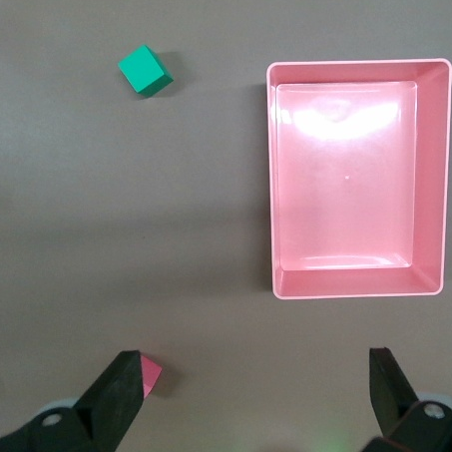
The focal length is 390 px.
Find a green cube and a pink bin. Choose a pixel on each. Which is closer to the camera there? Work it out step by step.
Green cube: pixel (143, 68), depth ≈ 54.4 cm
Pink bin: pixel (360, 128), depth ≈ 60.5 cm
Compare the depths: 54.4 < 60.5
Closer: green cube
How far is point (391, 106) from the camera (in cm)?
59.9
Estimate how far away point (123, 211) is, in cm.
62.7
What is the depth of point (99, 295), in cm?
65.2
